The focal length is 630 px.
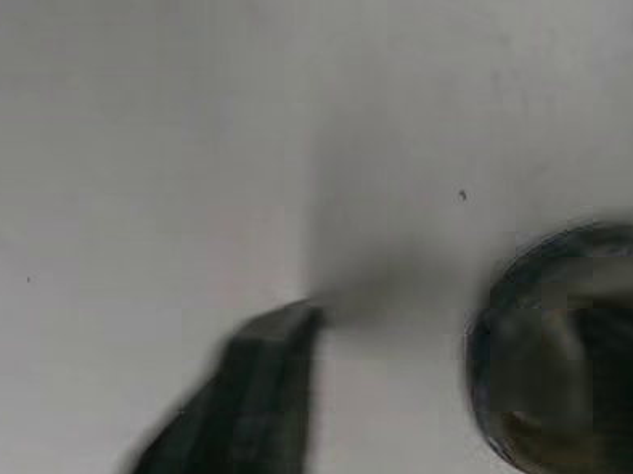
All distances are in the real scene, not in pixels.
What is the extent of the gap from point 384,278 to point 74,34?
5.7 cm

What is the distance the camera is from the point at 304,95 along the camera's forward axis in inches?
3.64

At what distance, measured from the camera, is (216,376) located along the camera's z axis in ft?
0.28

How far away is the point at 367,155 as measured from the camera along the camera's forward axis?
93 mm

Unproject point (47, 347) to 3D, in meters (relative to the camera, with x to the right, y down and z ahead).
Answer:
(-0.043, 0.018, 0.106)

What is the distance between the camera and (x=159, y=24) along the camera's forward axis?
92 mm

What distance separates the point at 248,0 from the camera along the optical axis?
0.09 meters

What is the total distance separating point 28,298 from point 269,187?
43 millimetres

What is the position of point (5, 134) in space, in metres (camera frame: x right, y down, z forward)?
(-0.045, -0.015, 0.098)

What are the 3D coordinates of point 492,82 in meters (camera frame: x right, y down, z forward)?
(0.025, -0.022, 0.089)

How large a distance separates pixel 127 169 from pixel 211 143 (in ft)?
0.04

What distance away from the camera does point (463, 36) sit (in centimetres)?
8.8

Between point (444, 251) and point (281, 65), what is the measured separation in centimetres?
3.6

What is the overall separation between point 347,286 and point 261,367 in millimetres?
20

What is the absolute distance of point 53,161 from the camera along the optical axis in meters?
0.10

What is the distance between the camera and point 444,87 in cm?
9.0

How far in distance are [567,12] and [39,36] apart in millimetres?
74

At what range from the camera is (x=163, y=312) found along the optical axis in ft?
0.33
